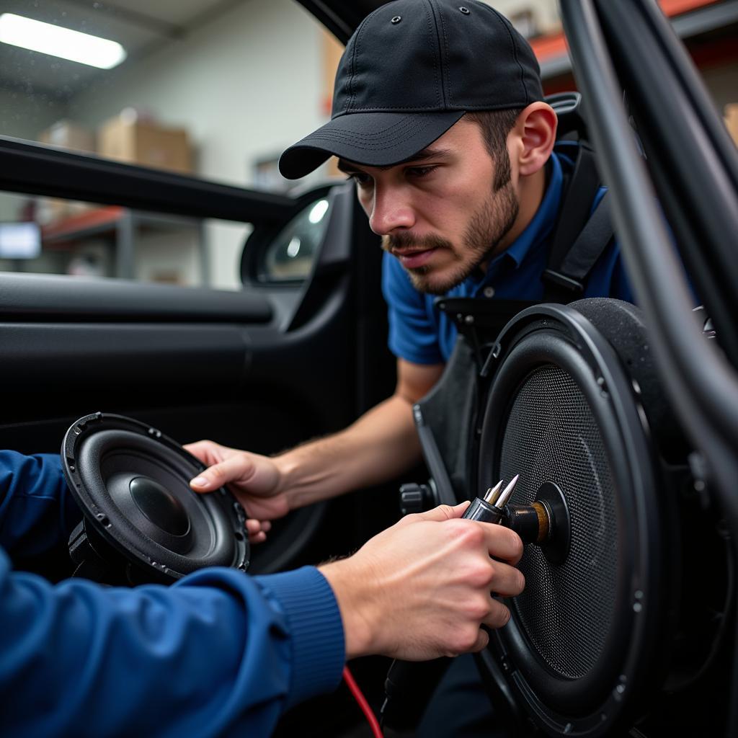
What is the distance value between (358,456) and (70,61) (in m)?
0.82

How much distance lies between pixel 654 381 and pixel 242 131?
3.83 metres

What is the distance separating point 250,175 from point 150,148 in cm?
58

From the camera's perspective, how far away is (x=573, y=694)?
50 centimetres

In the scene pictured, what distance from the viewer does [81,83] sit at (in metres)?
1.13

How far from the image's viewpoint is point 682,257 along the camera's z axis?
42 centimetres

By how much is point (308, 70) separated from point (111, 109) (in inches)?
81.7

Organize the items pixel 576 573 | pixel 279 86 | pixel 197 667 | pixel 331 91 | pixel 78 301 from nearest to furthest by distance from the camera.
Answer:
pixel 197 667
pixel 576 573
pixel 78 301
pixel 331 91
pixel 279 86

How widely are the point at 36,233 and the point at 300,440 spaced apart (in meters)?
2.99

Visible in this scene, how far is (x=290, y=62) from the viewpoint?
348 centimetres

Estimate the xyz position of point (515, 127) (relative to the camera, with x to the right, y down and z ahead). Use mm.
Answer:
(186, -305, 820)

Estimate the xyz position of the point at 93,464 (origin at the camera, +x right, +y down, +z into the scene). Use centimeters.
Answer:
(-28, 10, 66)

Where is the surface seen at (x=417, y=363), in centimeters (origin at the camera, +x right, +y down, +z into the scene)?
(8, -1, 108)

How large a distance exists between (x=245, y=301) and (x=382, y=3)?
0.54 meters

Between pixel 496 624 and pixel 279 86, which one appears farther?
pixel 279 86

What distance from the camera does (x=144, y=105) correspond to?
12.3 feet

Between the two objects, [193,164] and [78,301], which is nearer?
[78,301]

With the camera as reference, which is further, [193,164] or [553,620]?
[193,164]

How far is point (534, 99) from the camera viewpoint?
83 centimetres

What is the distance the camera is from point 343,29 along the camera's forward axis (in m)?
1.05

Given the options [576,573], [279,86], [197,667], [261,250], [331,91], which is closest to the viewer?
[197,667]

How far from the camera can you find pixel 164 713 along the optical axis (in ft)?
1.32

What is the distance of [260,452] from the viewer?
1.12m
